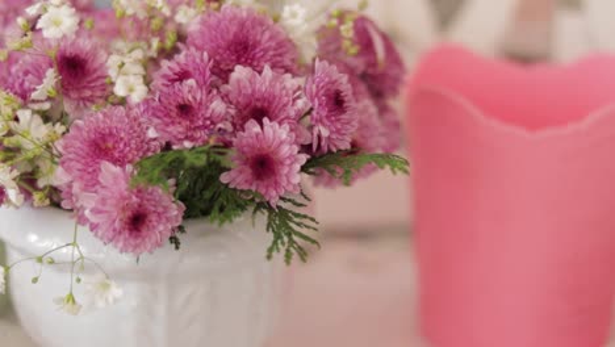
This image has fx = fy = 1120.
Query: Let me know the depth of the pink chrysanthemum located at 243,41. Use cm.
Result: 64.5 cm
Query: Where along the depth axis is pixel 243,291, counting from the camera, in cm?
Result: 69.4 cm
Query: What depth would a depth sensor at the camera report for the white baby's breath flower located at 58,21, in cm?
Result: 63.0 cm
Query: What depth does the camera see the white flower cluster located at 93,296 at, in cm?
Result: 62.5 cm
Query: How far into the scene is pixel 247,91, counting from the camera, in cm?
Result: 62.5 cm
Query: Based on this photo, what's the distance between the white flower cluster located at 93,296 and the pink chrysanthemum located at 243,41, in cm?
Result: 16.7 cm
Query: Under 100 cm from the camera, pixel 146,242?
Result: yes
